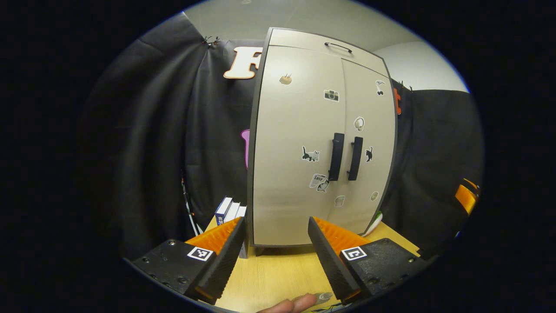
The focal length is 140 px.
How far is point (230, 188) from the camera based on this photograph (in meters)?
0.752

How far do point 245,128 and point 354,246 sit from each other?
71.2 cm

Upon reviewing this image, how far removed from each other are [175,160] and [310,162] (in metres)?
0.617

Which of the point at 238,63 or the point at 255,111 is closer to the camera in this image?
the point at 255,111

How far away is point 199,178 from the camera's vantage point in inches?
26.72

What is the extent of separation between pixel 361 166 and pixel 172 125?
785 millimetres

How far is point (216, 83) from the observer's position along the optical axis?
24.47 inches

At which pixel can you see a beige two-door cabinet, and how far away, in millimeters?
(295, 143), 351 millimeters

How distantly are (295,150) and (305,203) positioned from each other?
181 mm

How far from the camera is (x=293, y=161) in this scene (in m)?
0.359

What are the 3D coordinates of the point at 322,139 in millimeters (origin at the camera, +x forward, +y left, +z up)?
(352, -120, 56)

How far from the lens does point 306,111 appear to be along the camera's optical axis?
33.7 cm

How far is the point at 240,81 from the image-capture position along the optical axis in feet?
2.070

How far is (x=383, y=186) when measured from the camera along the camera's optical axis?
0.397m

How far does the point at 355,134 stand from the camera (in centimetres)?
35.5

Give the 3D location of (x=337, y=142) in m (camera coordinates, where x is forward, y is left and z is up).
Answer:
(0.332, -0.154, 0.045)

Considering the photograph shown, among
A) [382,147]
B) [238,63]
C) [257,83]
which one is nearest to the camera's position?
[257,83]

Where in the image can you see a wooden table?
(278,269)

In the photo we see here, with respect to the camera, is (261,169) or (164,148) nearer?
(261,169)
